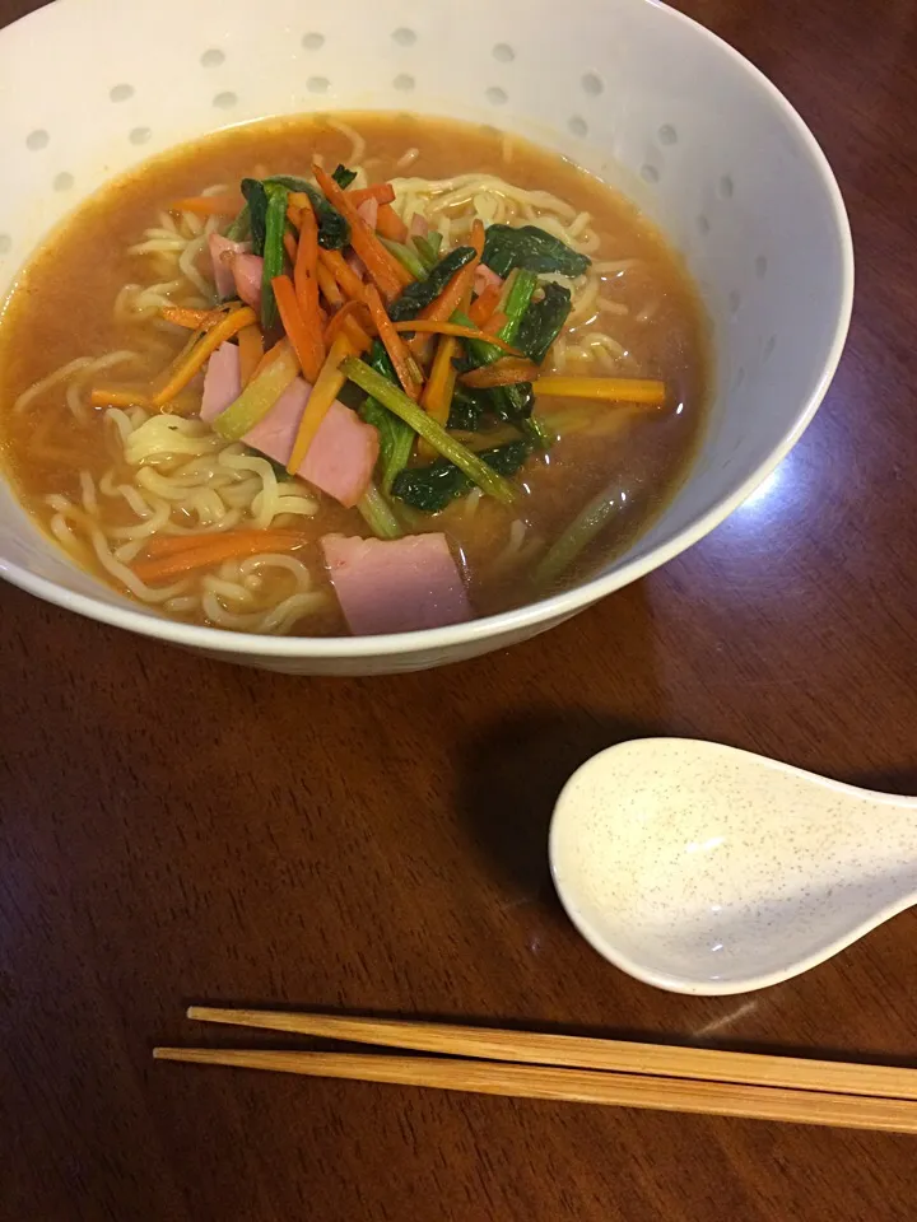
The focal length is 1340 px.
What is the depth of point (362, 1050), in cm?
25.2
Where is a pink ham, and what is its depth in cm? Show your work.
Pixel: (396, 583)
Opposite edges: (329, 569), (466, 597)
Apparent size = sqrt((466 - 329)^2 + (597 - 569)^2) = 140 px
True size: about 3.0 cm
Distance = focal length * true size / apparent size = 1340 * 3.0 / 140 = 28.7 cm
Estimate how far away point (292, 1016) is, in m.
0.252
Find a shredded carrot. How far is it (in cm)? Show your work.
Pixel: (214, 551)
Opposite edges: (134, 569), (303, 535)
Apparent size = sqrt((303 - 134)^2 + (569 - 535)^2) = 172 px
True size: about 3.8 cm
Distance = focal length * true size / apparent size = 1340 * 3.8 / 172 = 29.6 cm
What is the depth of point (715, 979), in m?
0.255
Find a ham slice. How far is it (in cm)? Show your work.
Pixel: (280, 428)
Opposite edges: (206, 372), (371, 477)
Apparent size = sqrt((371 - 206)^2 + (477 - 372)^2) = 196 px
True size: about 4.3 cm
Distance = focal length * true size / apparent size = 1340 * 4.3 / 196 = 29.4 cm
